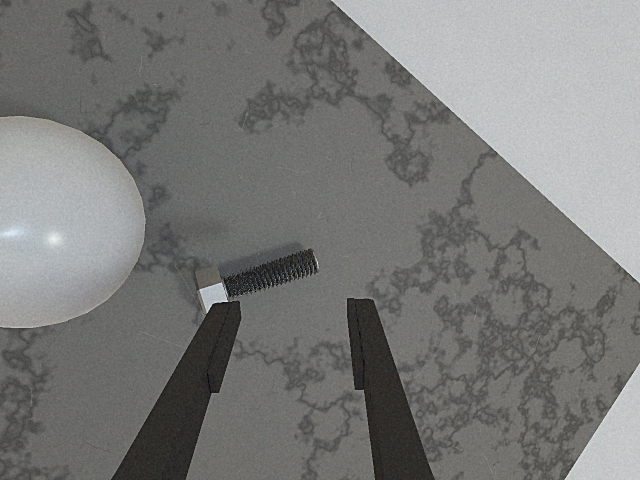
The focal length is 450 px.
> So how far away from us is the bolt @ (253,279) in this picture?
18.7 centimetres
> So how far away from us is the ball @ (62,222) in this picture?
12.1 centimetres
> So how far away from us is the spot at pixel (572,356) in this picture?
25.7 centimetres
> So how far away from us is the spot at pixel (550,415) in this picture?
25.8 centimetres
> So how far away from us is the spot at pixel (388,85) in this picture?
20.5 centimetres
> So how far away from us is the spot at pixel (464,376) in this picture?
23.8 centimetres
